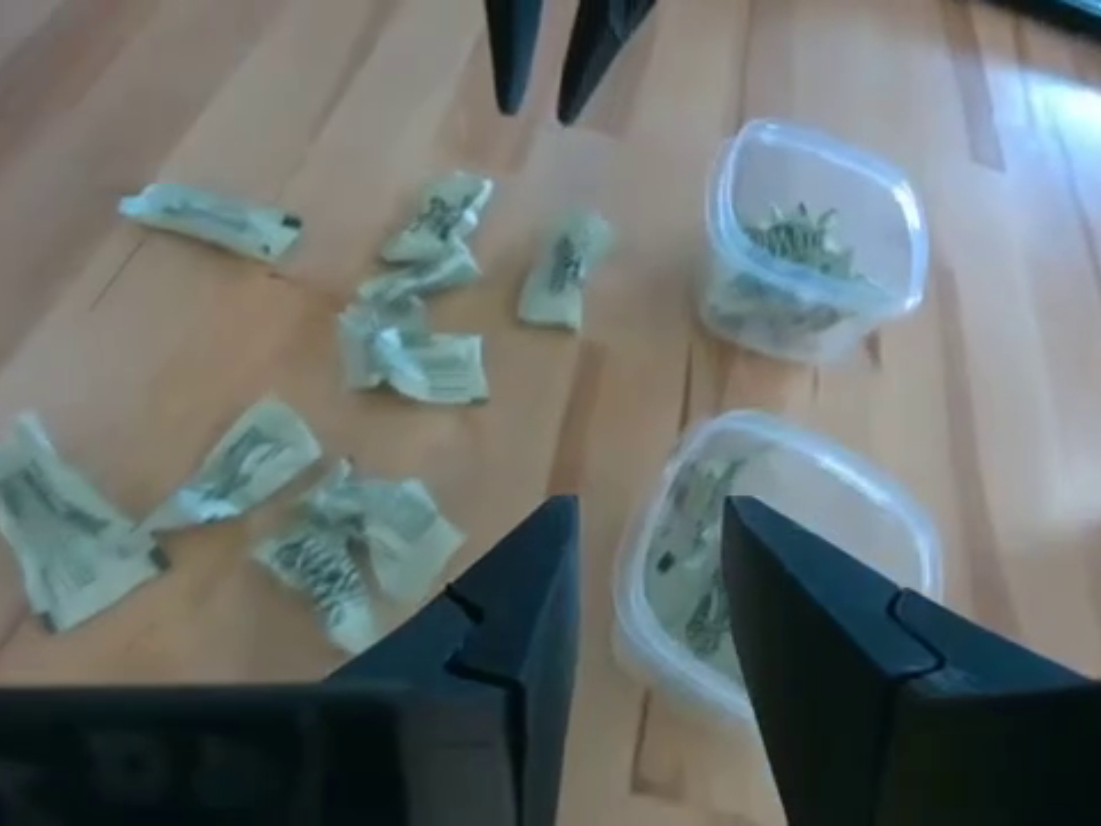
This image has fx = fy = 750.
Prompt: How long would the pale green sachet at (267, 448) be if I held it up to a ruler, in cm? Leave out the unit.
Response: 4.5

Prompt: How far from the camera would you say the pale green sachet at (267, 448) is, in cm? Leave out the unit.
Response: 23.4

Prompt: Quick one: depth of the pale paper sachet at (258, 230), in cm? Leave out the unit.
Response: 27.6

